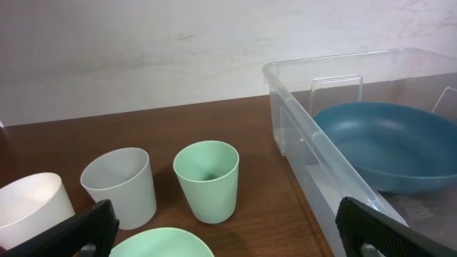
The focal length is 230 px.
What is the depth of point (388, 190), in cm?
28.5
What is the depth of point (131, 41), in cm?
54.3
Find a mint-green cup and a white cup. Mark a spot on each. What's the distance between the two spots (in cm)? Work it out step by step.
Mint-green cup: at (207, 160), depth ≈ 31.5 cm
White cup: at (116, 177), depth ≈ 31.1 cm
Offset across the image ≈ 12.4 cm
Depth offset = 31.5 − 31.1 = 0.4 cm
Straight-line distance = √(offset across the image² + depth offset²) = √(12.4² + 0.4²) = 12.4 cm
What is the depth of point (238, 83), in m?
0.618
